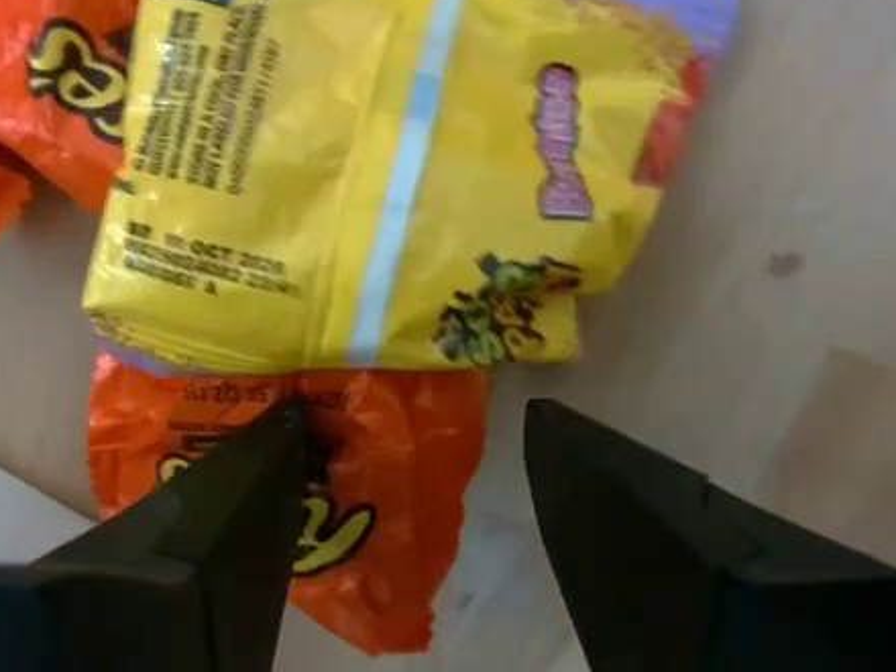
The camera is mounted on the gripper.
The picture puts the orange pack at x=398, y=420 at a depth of 3.7 inches.
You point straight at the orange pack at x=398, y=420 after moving 0.2 inches left and 0.4 inches up.
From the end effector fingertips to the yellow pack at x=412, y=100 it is 2.1 inches.
